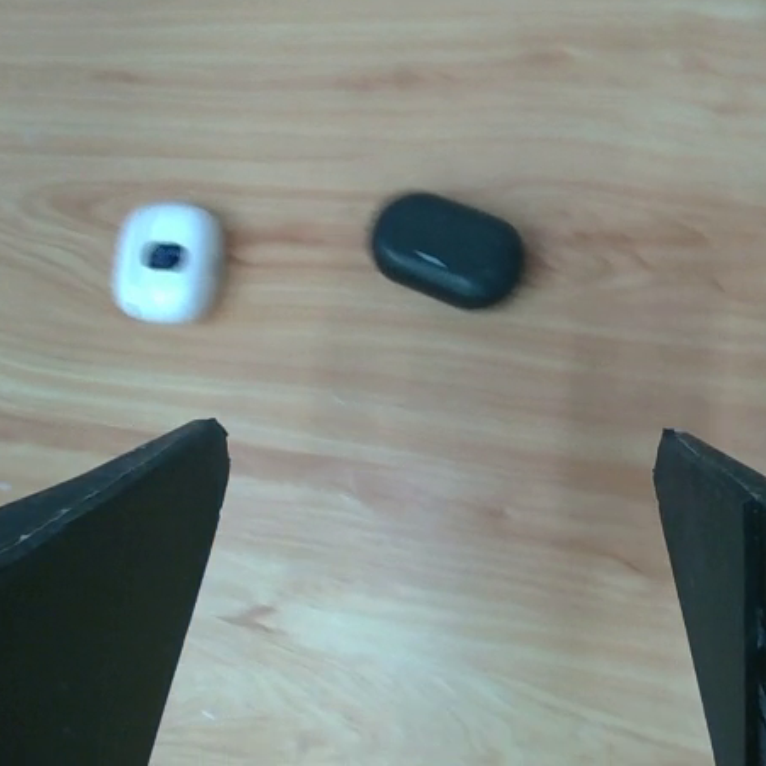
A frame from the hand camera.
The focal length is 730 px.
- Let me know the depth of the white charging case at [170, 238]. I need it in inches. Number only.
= 12
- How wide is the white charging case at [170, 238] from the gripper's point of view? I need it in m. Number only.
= 0.05
